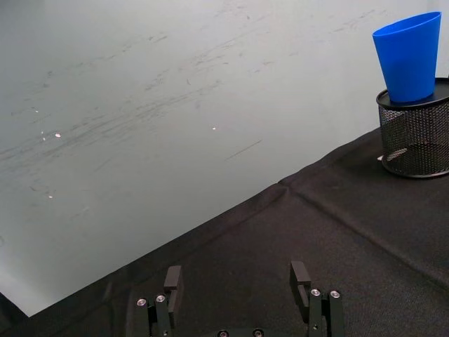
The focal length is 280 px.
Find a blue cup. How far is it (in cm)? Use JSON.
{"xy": [405, 43], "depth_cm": 28.2}
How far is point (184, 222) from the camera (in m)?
0.733
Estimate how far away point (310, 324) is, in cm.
14.1
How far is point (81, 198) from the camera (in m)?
0.623
